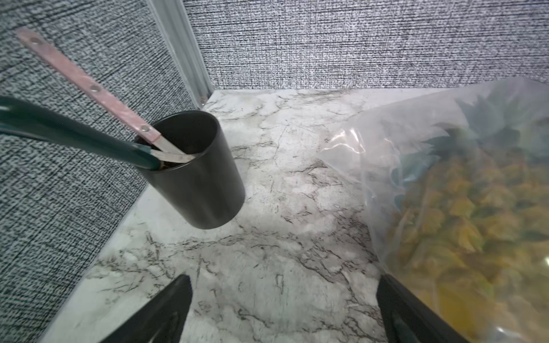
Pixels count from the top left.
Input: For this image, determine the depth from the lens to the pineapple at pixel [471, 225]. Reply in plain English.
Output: The distance from the camera to the pineapple at pixel [471, 225] comes out to 4.3 in.
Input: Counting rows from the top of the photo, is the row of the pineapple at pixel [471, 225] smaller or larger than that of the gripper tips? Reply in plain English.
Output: The row number is smaller for the pineapple at pixel [471, 225].
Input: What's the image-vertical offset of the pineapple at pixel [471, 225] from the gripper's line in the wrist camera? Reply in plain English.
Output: In the end effector frame, the vertical misalignment between the approach axis and the pineapple at pixel [471, 225] is 0.6 in up.
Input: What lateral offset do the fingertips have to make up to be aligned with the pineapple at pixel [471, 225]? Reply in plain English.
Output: The TCP must translate sideways to align with the pineapple at pixel [471, 225], by 4.3 in right.
